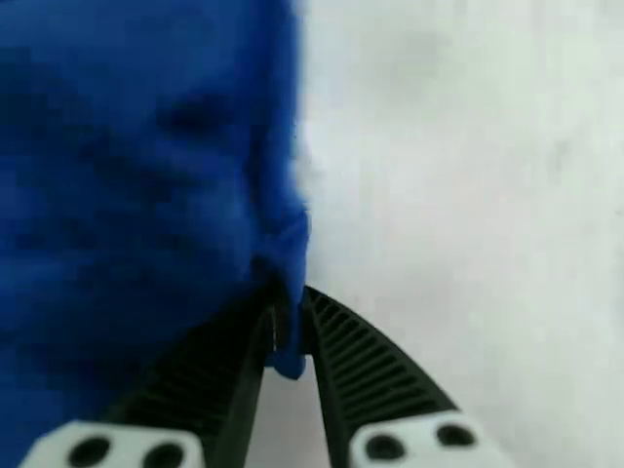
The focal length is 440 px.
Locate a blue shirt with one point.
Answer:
(136,166)

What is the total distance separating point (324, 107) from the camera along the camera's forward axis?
4.51 inches

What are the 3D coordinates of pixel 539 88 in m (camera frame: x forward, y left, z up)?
(0.101, -0.052, 0.033)

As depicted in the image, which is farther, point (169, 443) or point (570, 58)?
point (570, 58)

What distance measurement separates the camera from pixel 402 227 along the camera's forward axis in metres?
0.12

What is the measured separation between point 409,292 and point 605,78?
0.224 feet

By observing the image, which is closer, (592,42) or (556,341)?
(592,42)

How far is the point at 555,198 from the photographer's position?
106 millimetres

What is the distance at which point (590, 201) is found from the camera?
0.10 m

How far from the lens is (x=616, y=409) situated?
0.12 m

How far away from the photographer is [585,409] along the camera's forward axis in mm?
117

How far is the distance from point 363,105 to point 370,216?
2.9 centimetres

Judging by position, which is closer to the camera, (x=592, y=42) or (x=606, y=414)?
(x=592, y=42)

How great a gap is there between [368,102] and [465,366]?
0.253 feet

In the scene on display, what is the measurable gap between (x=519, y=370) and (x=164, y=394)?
0.09 metres

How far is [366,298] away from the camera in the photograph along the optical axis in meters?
0.13

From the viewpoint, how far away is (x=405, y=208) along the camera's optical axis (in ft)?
0.38

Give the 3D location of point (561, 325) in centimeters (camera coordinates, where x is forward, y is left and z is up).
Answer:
(11.4, -6.4, -2.4)
